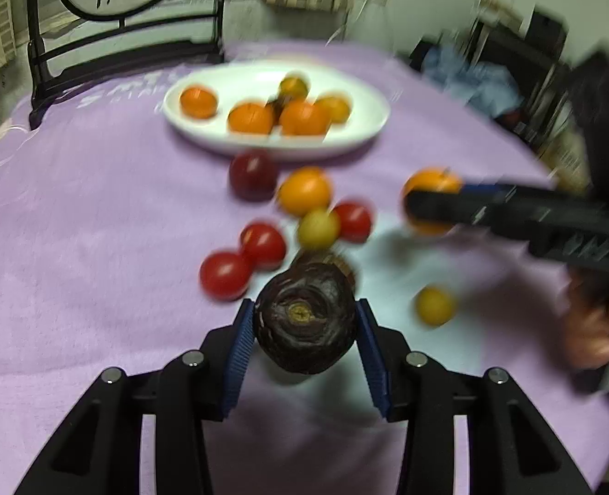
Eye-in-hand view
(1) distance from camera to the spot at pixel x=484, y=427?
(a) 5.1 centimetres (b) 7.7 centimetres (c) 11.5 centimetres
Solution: a
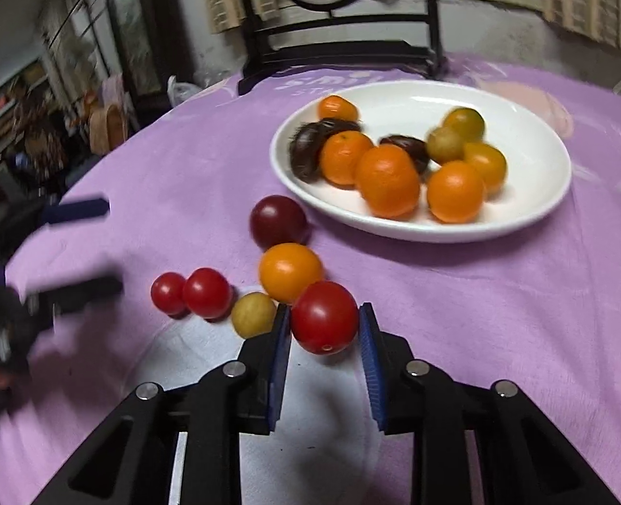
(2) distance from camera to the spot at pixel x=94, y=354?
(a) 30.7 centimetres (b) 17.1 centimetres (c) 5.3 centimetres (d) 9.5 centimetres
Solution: b
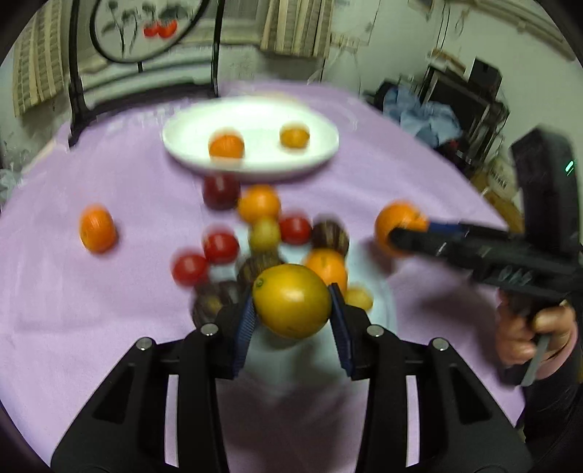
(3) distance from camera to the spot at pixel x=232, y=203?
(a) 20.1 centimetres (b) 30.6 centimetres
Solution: a
